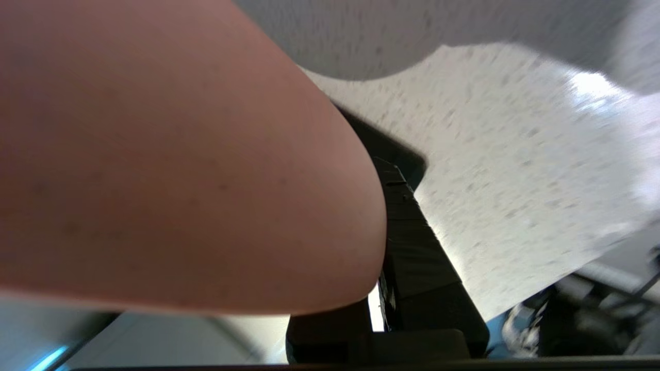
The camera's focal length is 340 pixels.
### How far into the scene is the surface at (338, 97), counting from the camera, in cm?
The depth is 20.8 centimeters.

